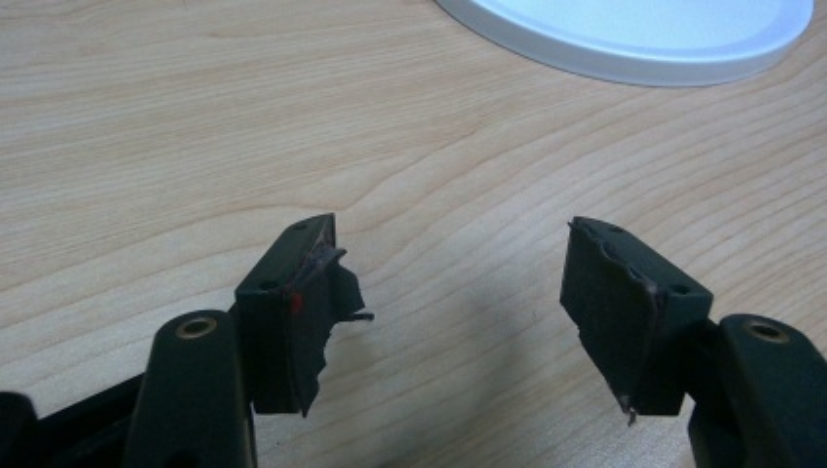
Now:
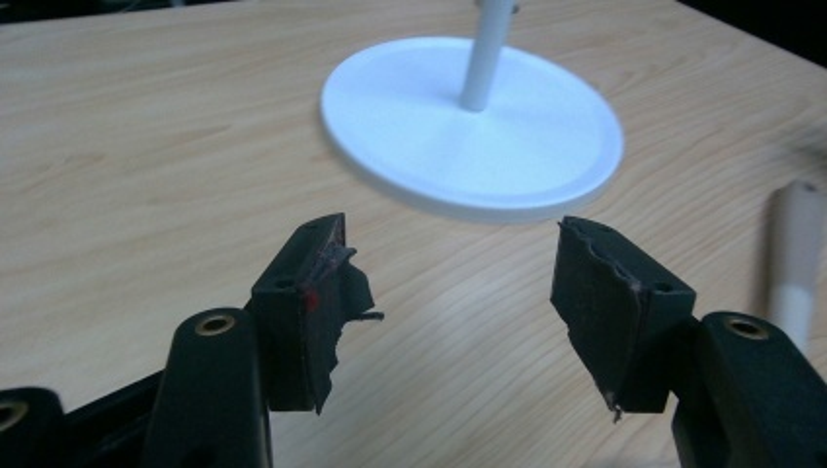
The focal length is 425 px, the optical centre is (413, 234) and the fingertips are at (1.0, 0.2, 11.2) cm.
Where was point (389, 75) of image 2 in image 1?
out of view
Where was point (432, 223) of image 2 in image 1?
[559, 79]
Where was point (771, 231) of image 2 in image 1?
out of view
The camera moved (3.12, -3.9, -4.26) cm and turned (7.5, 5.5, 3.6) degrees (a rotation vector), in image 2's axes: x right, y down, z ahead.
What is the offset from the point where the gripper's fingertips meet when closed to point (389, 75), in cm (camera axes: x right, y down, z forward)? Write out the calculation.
Match in image 1: out of view, so can't triangulate
Estimated depth ≈ 31.8 cm
Right of the camera = (x - centre x) × depth / focal length = (389 - 413) × 31.8 / 425 = -1.8 cm
Down from the camera = (y - centre y) × depth / focal length = (75 - 234) × 31.8 / 425 = -11.9 cm
Offset = (right, down, depth) - fingertips = (-1.8, -11.9, 31.8) - (1.0, 0.2, 11.2) = (-2.8, -12.1, 20.6) cm
Would closing now pinch that exact spot? no
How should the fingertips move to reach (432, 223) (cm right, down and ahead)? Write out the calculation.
Match in image 1: (559, 79)
Lens distortion: small
With the camera's turn undone = (559, 79) rotated by (-7.5, -5.5, -3.6) degrees = (502, 136)
Shift in y = 136 - 223 = -87 px
Pixels from centre = 136 - 234 = -98 px
Depth = (focal length × move down - pixels from centre × move ahead) / shift = (425 × (-3.9) - (-98) × (-4.26)) / (-87) = (-1657.5 - 417.48) / (-87) = -2074.98 / (-87) = 23.9 cm
Right of the camera = (x - centre x) × depth / focal length = (432 - 413) × 23.9 / 425 = 1.1 cm
Down from the camera = (y - centre y) × depth / focal length = (223 - 234) × 23.9 / 425 = -0.6 cm
Offset = (right, down, depth) - fingertips = (1.1, -0.6, 23.9) - (1.0, 0.2, 11.2) = (0.1, -0.8, 12.7) cm
Would closing now pinch that exact spot? no
